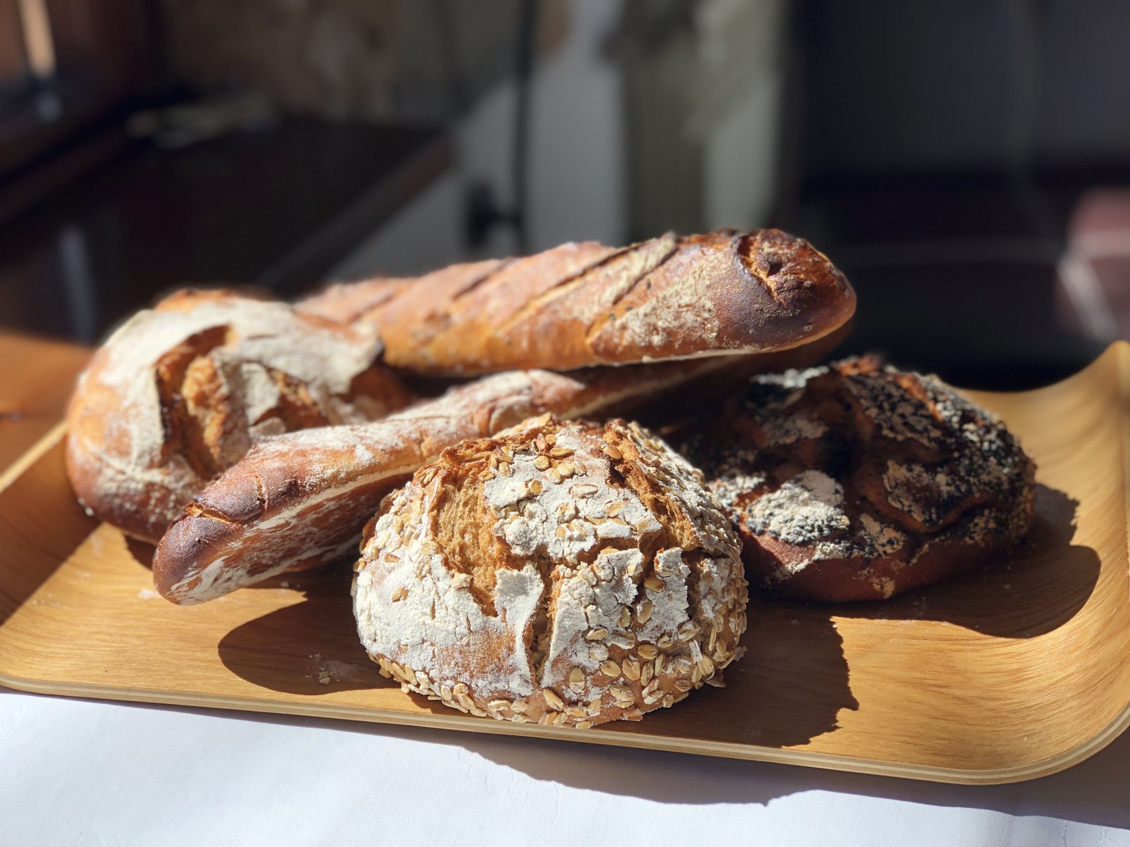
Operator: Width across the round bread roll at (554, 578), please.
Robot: 4.2 inches.
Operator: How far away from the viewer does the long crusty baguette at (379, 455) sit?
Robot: 18.3 inches.
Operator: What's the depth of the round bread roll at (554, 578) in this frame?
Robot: 16.8 inches.
